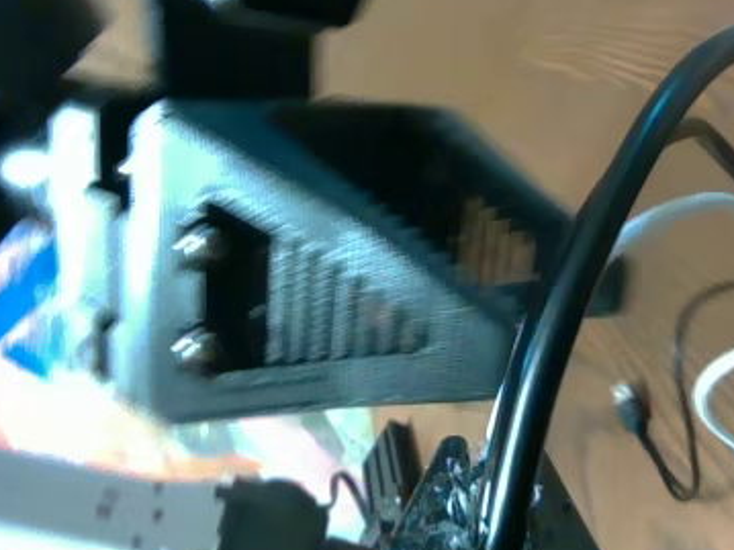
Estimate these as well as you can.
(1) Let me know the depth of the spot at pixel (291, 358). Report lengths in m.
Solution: 0.134 meters
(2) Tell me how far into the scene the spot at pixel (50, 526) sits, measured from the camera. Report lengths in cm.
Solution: 41.6 centimeters
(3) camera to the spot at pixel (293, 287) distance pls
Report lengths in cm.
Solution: 12.7 centimeters
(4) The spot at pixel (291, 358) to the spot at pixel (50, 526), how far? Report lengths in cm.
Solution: 35.1 centimeters
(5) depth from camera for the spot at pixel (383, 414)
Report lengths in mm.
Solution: 745 millimeters
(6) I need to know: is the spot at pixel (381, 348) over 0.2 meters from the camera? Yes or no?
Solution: no
